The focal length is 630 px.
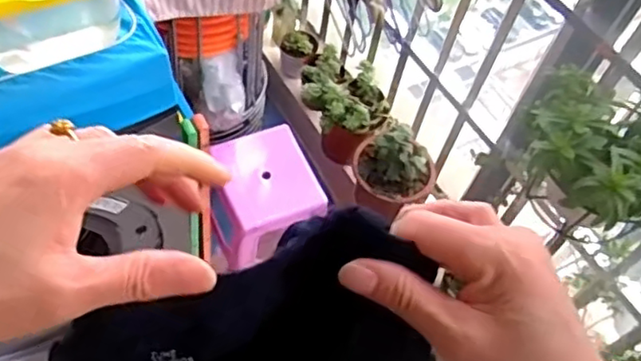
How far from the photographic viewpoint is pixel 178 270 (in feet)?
0.85

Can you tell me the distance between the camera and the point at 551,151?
0.82 meters

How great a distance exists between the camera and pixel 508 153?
1.23m

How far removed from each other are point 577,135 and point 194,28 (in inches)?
30.69

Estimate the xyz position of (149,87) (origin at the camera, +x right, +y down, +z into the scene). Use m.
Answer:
(-0.218, -0.118, 0.789)

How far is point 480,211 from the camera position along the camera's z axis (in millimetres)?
341

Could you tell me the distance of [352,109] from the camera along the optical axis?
4.799 ft

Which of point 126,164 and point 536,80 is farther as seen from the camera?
point 536,80

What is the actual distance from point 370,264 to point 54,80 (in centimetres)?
58.5

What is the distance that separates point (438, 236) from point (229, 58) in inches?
46.20

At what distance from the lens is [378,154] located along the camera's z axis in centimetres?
138.4

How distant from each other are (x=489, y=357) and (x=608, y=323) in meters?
1.00

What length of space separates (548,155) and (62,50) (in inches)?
24.65

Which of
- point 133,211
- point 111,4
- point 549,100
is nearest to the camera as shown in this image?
point 111,4

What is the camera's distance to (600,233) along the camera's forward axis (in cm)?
111.3

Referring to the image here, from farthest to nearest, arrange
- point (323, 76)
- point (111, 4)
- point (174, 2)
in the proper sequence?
1. point (323, 76)
2. point (174, 2)
3. point (111, 4)

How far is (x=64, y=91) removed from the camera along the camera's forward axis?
746 mm

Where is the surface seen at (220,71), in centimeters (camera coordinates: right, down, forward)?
(-21.9, -23.6, 135.5)

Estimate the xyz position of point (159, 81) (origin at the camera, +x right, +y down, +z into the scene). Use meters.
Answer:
(-0.207, -0.126, 0.791)

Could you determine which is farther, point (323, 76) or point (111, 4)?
point (323, 76)

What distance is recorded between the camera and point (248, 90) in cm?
150.2

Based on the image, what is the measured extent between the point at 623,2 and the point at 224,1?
675mm

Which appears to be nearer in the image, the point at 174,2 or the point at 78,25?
the point at 78,25
